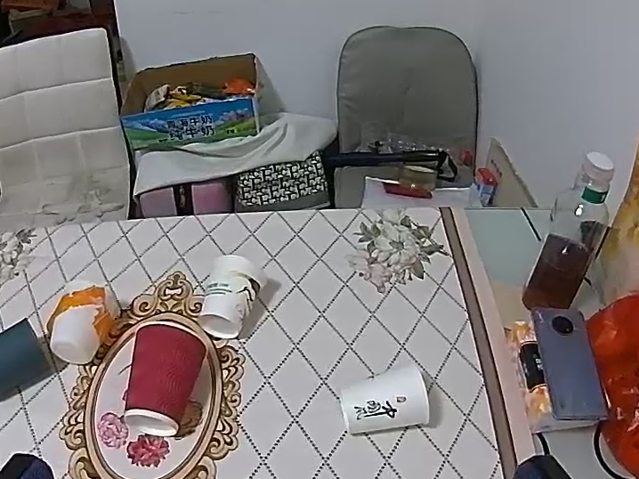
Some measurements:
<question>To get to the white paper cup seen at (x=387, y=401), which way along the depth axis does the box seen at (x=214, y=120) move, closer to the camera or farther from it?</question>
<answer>closer</answer>
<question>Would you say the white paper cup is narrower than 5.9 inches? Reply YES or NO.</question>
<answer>YES</answer>
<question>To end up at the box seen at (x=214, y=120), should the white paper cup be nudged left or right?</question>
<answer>left</answer>
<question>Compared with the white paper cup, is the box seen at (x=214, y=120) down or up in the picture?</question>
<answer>up</answer>
